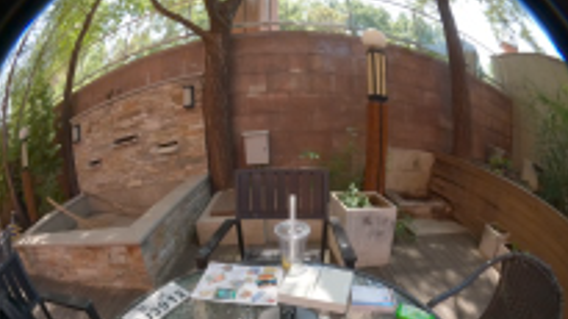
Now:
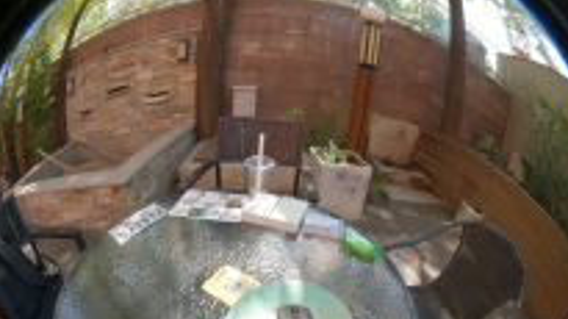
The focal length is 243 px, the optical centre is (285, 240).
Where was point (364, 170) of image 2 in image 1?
[389, 211]
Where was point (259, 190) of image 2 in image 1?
[293, 260]
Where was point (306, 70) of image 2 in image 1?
[314, 110]
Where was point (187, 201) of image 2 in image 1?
[210, 278]
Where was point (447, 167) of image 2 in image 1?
[466, 192]
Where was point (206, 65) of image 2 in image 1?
[213, 112]
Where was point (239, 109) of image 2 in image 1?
[253, 157]
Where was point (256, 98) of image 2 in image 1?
[268, 143]
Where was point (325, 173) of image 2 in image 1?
[350, 219]
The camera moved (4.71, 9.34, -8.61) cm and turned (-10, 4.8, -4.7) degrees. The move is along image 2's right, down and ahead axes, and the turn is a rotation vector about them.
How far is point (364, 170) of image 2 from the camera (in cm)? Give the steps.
In image 1: (389, 211)
Lens distortion: too large to triangulate
Estimated depth ≈ 178.0 cm
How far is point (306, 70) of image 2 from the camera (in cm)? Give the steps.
In image 1: (314, 110)
Lens distortion: too large to triangulate
Estimated depth ≈ 270.5 cm
